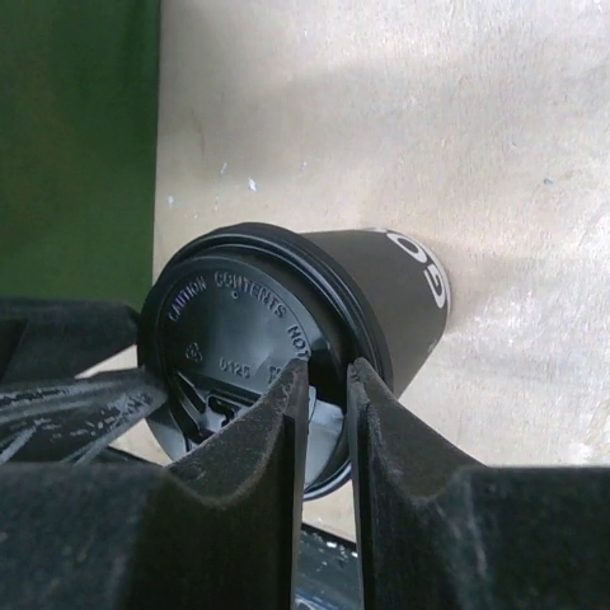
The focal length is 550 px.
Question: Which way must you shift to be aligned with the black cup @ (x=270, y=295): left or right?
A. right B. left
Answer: B

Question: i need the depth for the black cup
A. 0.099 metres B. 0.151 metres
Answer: B

